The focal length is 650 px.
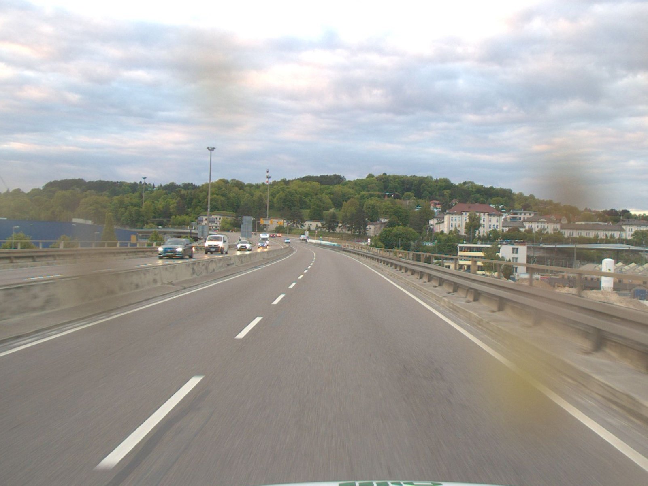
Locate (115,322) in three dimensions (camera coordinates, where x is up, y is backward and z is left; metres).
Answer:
(-1.40, -12.26, 3.83)

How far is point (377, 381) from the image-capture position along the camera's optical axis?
7.14 metres

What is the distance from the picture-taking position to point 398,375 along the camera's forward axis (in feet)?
24.9

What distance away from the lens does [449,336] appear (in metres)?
10.6

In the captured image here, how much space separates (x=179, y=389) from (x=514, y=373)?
385cm

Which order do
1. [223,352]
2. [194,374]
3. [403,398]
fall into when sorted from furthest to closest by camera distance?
[223,352], [194,374], [403,398]

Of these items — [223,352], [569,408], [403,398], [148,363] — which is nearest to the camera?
[569,408]

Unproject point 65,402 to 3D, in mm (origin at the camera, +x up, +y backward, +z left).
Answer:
(-1430, -6288, 2434)

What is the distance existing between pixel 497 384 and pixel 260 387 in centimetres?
256

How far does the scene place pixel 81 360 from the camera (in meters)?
8.44

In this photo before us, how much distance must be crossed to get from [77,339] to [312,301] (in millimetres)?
7287

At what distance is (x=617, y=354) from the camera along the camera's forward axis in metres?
7.65

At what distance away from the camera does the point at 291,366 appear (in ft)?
26.4

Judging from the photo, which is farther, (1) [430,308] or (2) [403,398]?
(1) [430,308]

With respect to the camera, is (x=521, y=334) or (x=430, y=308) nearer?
(x=521, y=334)

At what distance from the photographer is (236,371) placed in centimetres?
768

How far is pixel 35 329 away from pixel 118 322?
5.41 feet

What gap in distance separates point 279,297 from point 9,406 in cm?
1188

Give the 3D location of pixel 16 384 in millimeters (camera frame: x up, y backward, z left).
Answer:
(-1426, -7107, 3252)

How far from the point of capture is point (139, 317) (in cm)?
1320

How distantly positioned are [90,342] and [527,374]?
6.24 meters

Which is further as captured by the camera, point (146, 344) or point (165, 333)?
point (165, 333)

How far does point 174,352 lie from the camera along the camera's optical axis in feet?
30.1
